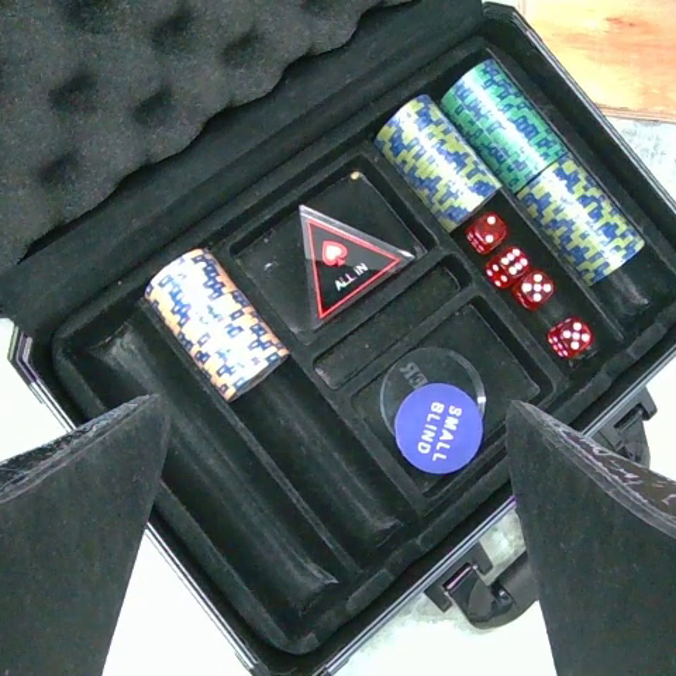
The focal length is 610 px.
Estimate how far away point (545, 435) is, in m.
0.12
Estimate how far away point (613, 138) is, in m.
0.34
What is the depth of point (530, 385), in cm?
34.8
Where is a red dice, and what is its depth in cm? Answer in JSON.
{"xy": [486, 231], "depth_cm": 34.1}
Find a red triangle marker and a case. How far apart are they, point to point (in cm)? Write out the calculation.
Red triangle marker: at (354, 261), depth: about 33.9 cm
Case: at (309, 531), depth: about 31.1 cm
Gap in the image plane: about 14.4 cm
Depth gap = 33.9 - 31.1 = 2.8 cm
Total distance = sqrt(gap in the image plane^2 + depth gap^2) = sqrt(14.4^2 + 2.8^2) = 14.7 cm
